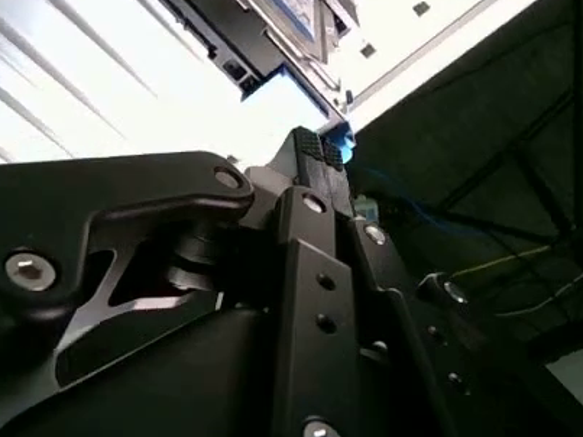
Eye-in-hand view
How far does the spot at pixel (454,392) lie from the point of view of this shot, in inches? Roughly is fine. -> 3 inches.
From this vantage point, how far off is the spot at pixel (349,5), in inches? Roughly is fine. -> 12 inches.
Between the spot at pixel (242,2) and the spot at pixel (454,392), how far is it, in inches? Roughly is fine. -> 6 inches.
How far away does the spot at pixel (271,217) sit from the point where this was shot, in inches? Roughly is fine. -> 5 inches.
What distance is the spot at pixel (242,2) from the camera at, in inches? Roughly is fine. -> 7 inches.
